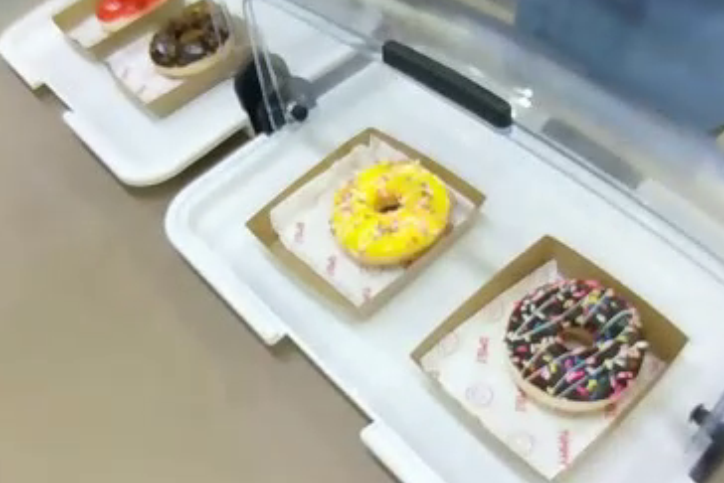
- Of the two ends of the x-interval covering the sprinkled dark donut at 575,340 and the yellow donut at 388,217, which, left or right, is set by the yellow donut at 388,217?
= left
- Turn this picture upside down. Is the yellow donut at 388,217 then on the left or right of the sprinkled dark donut at 575,340?
= right
